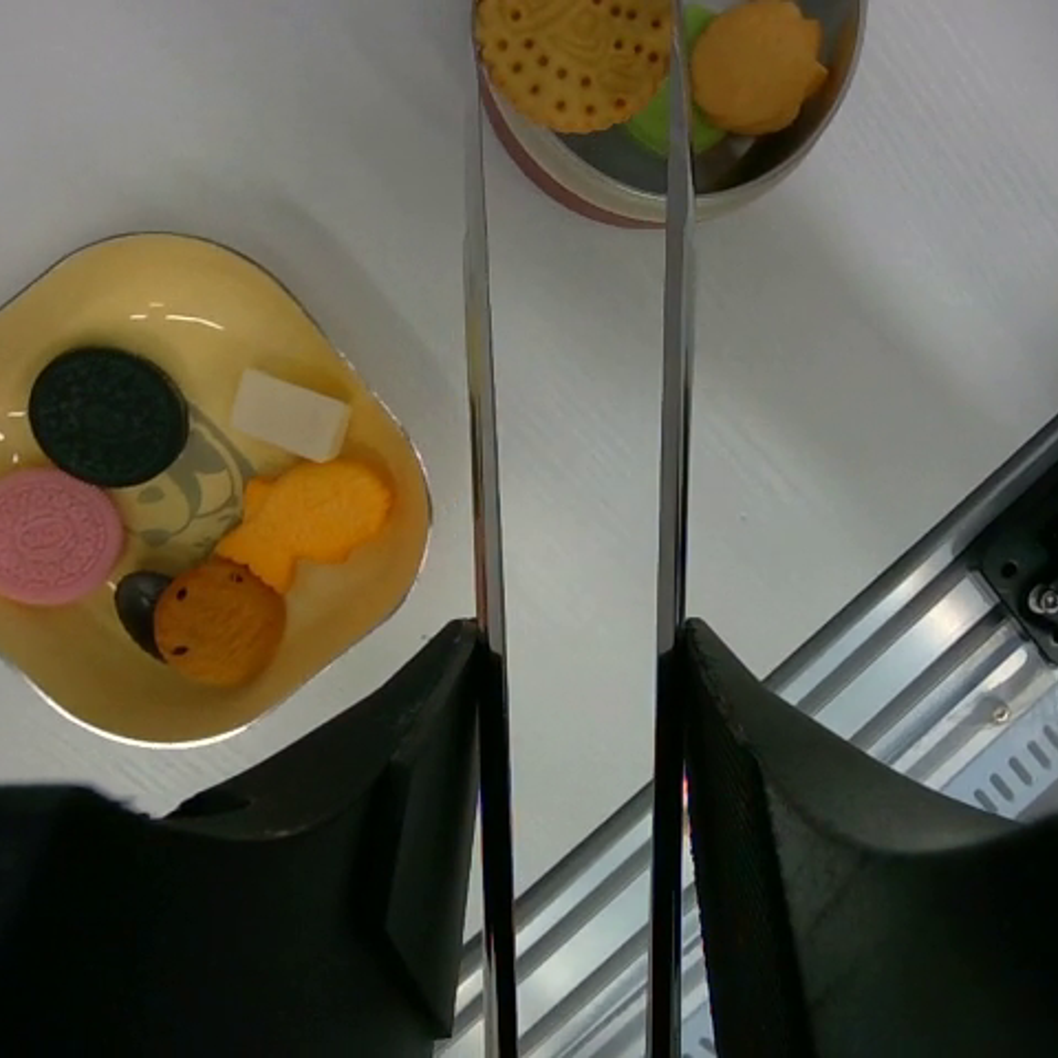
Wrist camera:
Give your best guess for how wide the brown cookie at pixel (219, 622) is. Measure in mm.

It measures about 41 mm.

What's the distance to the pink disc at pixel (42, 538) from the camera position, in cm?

27.7 cm or so.

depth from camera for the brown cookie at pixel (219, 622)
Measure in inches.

Looks like 11.3 in.

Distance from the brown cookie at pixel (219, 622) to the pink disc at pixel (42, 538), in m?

Somewhere around 0.061 m.

